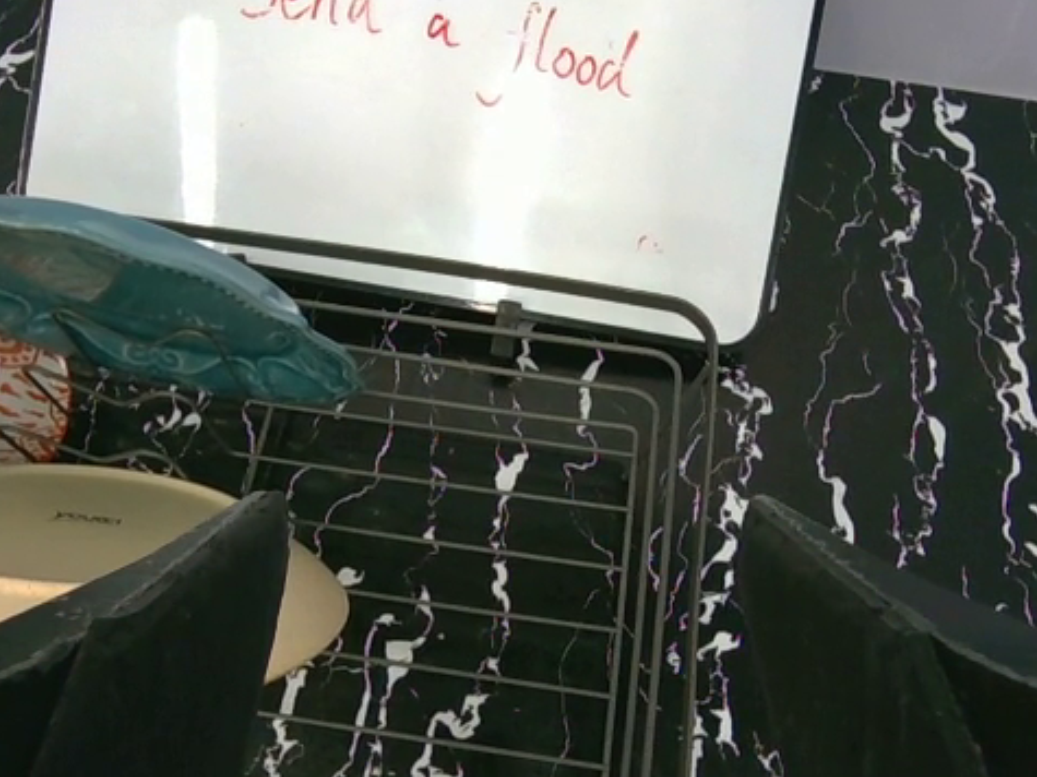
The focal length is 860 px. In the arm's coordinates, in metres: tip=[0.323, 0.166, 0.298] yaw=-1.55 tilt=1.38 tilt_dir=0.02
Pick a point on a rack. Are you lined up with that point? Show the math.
Rack: pixel (483, 749)
Going straight down, the gripper lands at: (504, 741)
Gap right in the image: about -0.010 m
Gap up in the image: about -0.005 m
Image right, in the arm's axes = (cos(yaw), sin(yaw)) = (cos(-1.55), sin(-1.55)) = (0.021, -1.000)
Image up, in the arm's axes = (-sin(yaw), cos(yaw)) = (1.000, 0.021)
Move = gap right * image right + gap up * image up = -0.010 * (0.021, -1.000) + (-0.005) * (1.000, 0.021) = (-0.005, 0.010) m
Goal = tip + move = (0.323, 0.166) + (-0.005, 0.010) = (0.318, 0.176) m
Length of the move = sqrt((-0.005)^2 + 0.010^2) = 0.011 m
Lined up (within 0.02 m)? 0.011 < 0.02, so yes
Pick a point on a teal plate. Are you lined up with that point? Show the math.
Teal plate: pixel (103, 287)
Going straight down, the gripper lands at: (504, 741)
Gap right in the image: about -0.176 m
Gap up in the image: about 0.173 m
Image right, in the arm's axes = (cos(yaw), sin(yaw)) = (cos(-1.55), sin(-1.55)) = (0.021, -1.000)
Image up, in the arm's axes = (-sin(yaw), cos(yaw)) = (1.000, 0.021)
Move = gap right * image right + gap up * image up = -0.176 * (0.021, -1.000) + 0.173 * (1.000, 0.021) = (0.169, 0.180) m
Goal = tip + move = (0.323, 0.166) + (0.169, 0.180) = (0.492, 0.346) m
Length of the move = sqrt(0.169^2 + 0.180^2) = 0.247 m
Lined up (within 0.02 m)? 0.247 >= 0.02, so no
